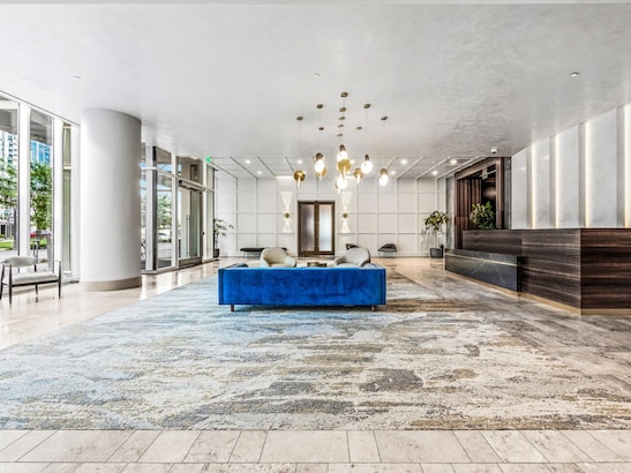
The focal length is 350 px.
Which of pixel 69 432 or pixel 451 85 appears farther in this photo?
pixel 451 85

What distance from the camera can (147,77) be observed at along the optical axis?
5.32 metres

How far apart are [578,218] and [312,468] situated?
8501 millimetres

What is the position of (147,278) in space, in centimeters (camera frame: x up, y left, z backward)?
(-106, 427, -893)

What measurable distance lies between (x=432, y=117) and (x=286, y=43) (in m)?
3.82

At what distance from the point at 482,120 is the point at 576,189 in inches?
111

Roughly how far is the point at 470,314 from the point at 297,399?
3404 millimetres

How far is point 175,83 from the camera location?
554 centimetres

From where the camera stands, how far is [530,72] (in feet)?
16.4

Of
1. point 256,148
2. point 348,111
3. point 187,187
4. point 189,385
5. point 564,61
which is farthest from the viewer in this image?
point 187,187

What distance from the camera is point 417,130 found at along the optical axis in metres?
7.96

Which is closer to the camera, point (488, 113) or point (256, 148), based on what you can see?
point (488, 113)

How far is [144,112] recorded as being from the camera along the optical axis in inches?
274

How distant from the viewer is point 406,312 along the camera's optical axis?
5.04m

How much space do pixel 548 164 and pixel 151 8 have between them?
9.11m

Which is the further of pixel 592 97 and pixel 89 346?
pixel 592 97

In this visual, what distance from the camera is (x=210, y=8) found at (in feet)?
12.1

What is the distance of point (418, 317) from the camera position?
4.71 m

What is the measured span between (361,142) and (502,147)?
392cm

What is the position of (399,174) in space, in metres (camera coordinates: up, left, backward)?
(2.52, -3.43, -14.11)

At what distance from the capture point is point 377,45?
4337mm

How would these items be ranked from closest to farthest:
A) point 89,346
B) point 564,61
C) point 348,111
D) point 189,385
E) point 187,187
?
1. point 189,385
2. point 89,346
3. point 564,61
4. point 348,111
5. point 187,187

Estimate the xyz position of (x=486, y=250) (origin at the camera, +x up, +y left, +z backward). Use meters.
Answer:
(-0.35, -4.13, -8.37)
